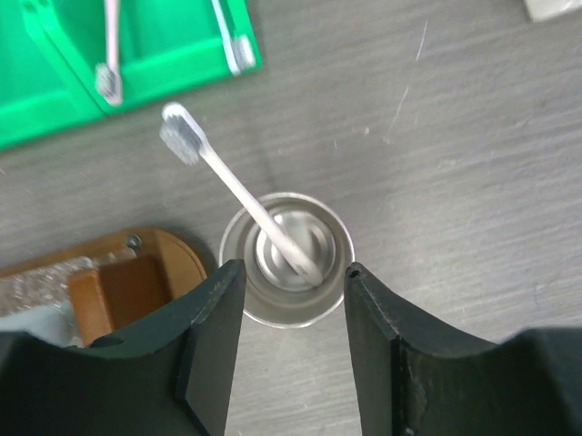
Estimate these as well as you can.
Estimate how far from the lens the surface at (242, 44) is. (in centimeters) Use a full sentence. From the lens, the surface at (242, 44) is about 25.1 centimeters away.
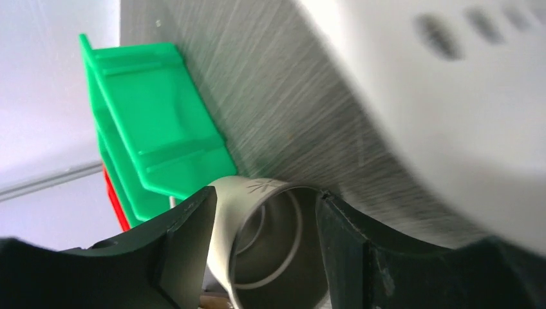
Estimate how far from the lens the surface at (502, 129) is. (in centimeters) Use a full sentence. From the lens, the surface at (502, 129) is about 9.1 centimeters away.
